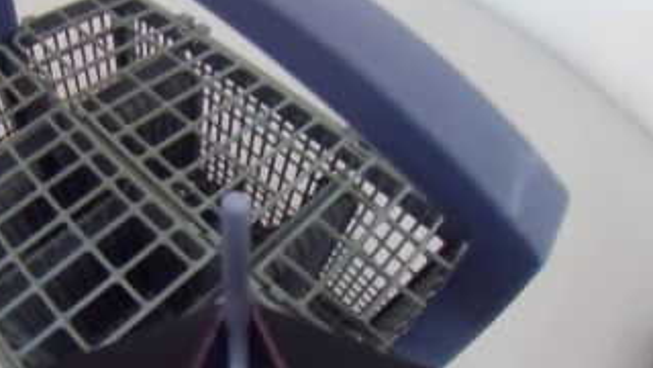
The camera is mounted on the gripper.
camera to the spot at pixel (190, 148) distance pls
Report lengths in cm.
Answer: 16.9
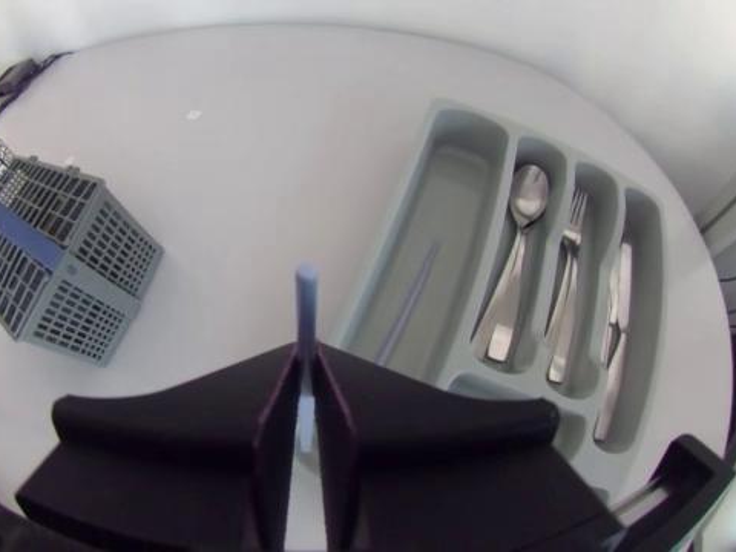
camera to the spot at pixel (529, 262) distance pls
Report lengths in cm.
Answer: 30.2
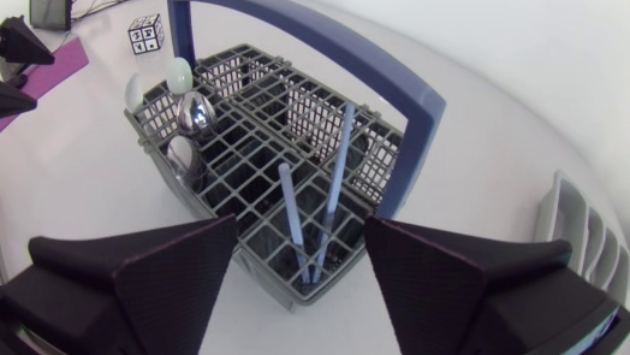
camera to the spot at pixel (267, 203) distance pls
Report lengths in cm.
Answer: 16.6
